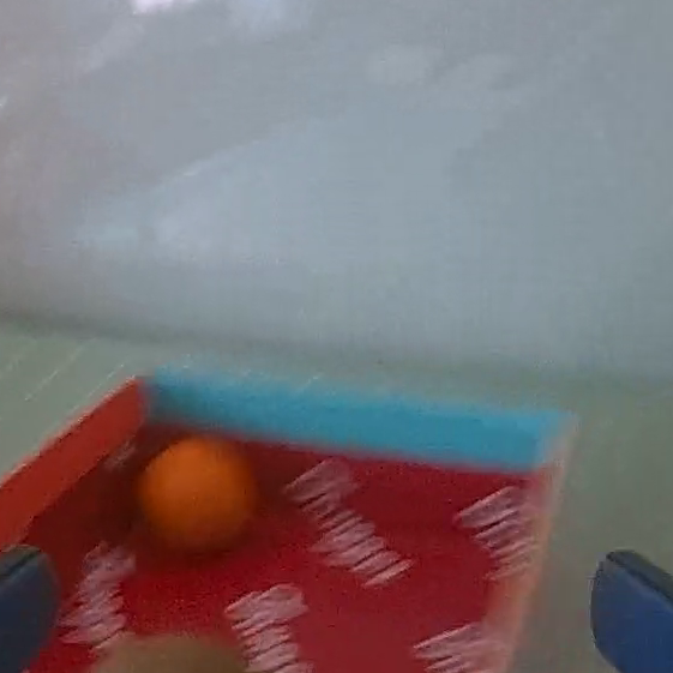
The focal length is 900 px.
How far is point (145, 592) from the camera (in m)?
0.31
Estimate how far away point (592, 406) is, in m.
0.41
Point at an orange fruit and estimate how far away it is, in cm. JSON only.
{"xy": [197, 490], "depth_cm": 31.4}
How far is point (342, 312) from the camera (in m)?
0.50
